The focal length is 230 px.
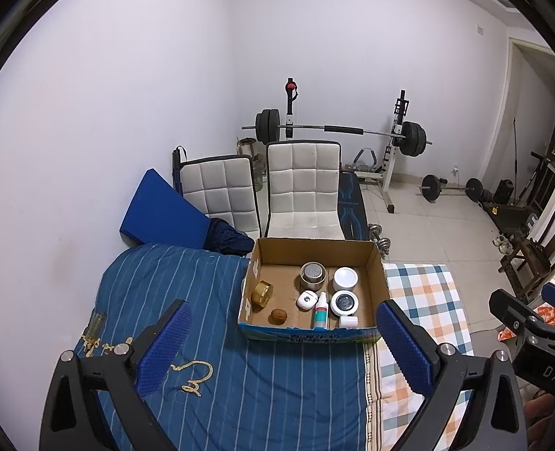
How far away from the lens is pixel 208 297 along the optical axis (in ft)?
1.93

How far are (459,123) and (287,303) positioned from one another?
103.33 inches

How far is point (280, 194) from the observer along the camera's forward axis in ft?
4.11

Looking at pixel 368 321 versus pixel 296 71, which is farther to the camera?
pixel 296 71

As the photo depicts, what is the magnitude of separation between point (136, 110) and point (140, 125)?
68mm

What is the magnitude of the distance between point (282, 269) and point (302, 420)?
1.378 ft

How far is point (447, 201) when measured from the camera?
6.719 ft

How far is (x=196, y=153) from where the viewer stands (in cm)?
125.2

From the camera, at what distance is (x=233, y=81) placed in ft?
5.51

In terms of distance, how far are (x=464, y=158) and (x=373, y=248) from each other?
254.4 cm

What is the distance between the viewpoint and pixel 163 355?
7.2cm

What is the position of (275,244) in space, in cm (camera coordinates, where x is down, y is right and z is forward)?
(5.2, -0.5, 61.8)

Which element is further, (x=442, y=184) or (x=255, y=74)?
(x=442, y=184)

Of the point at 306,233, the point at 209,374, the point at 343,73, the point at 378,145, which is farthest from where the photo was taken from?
the point at 378,145

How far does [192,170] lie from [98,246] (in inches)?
23.30

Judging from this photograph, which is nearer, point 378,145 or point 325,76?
point 325,76

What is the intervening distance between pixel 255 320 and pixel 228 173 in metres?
0.73

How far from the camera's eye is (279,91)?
1.86m

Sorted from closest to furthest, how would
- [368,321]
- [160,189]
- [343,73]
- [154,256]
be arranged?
[368,321], [154,256], [160,189], [343,73]

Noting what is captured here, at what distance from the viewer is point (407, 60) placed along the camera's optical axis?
4.735 ft

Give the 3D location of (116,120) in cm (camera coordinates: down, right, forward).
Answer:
(-37.4, -56.5, 58.2)

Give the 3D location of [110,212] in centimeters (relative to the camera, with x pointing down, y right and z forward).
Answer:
(-5.0, -57.7, 62.5)

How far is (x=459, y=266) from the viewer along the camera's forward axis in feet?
4.68
